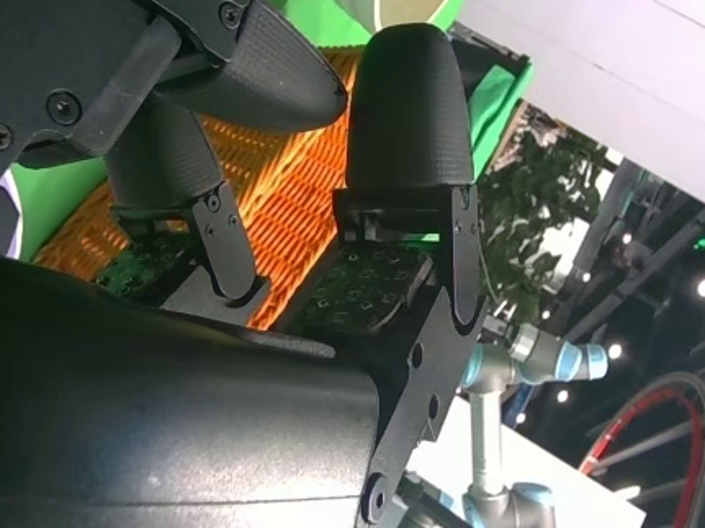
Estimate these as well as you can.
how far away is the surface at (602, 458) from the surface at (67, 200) 5.45 metres
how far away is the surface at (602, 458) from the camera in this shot 5.07 metres
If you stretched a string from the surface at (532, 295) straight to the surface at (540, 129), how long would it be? 1.39 metres
